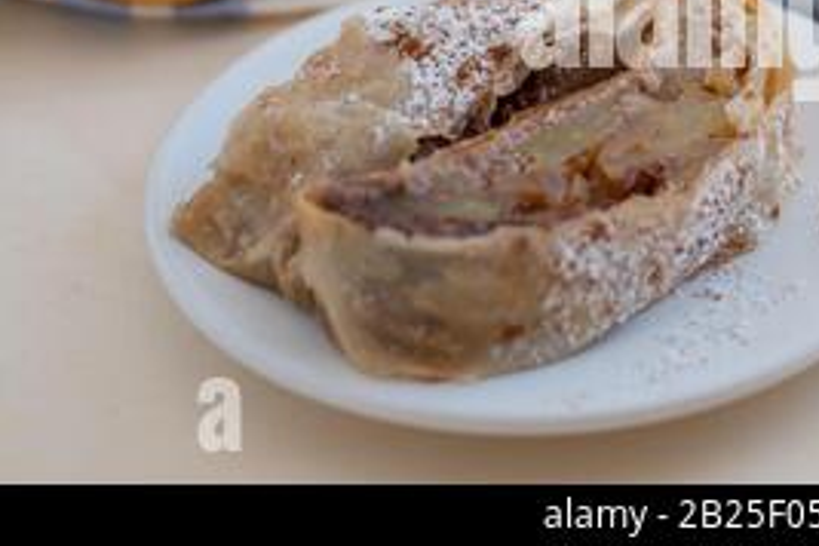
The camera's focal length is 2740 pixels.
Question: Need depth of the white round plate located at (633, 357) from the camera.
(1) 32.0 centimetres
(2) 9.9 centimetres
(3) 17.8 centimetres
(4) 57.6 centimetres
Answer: 4

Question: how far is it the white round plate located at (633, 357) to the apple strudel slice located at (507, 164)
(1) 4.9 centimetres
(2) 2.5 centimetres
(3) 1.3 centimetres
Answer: 1

